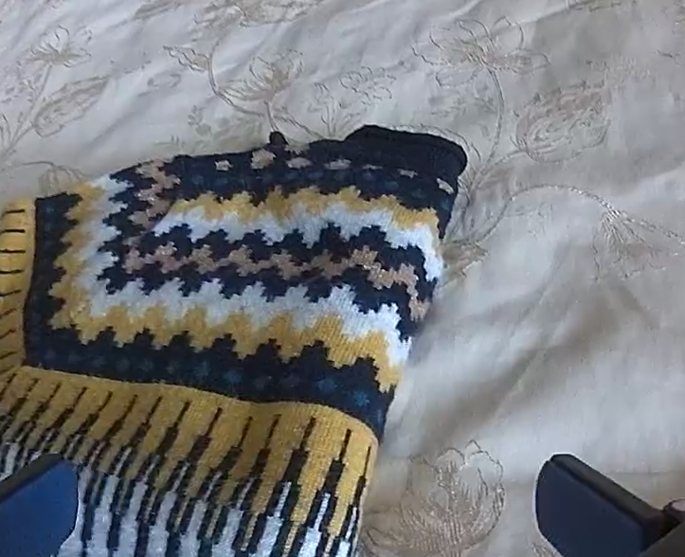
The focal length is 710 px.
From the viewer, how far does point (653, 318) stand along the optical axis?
0.259 meters

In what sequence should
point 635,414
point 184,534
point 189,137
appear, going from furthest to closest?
point 189,137 → point 635,414 → point 184,534

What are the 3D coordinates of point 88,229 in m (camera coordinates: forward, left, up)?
(0.313, 0.118, 0.023)

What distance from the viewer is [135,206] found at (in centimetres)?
31.8

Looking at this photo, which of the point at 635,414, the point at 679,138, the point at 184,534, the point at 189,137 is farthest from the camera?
the point at 189,137

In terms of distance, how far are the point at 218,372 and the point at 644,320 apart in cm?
16.4

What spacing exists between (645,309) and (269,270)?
15.0 cm

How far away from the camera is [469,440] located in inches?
9.68

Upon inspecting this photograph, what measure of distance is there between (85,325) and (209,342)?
61 mm

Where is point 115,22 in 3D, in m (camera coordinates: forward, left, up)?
(0.500, 0.174, 0.199)

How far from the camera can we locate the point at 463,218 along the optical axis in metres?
0.312

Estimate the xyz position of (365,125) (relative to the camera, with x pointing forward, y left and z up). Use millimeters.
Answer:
(368, -12, 81)

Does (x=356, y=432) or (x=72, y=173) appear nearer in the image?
(x=356, y=432)

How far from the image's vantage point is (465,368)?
0.869 ft

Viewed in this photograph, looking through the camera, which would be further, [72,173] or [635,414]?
[72,173]

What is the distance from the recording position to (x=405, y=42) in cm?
40.5

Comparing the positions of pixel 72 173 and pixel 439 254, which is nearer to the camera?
pixel 439 254

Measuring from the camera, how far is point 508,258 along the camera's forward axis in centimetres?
29.3

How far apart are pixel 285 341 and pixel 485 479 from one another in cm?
8.5

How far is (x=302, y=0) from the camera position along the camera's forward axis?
456 mm

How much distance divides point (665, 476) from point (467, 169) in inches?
6.83

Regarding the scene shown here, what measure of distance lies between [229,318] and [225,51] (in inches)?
9.69

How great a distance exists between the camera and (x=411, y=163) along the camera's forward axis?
30.7 cm
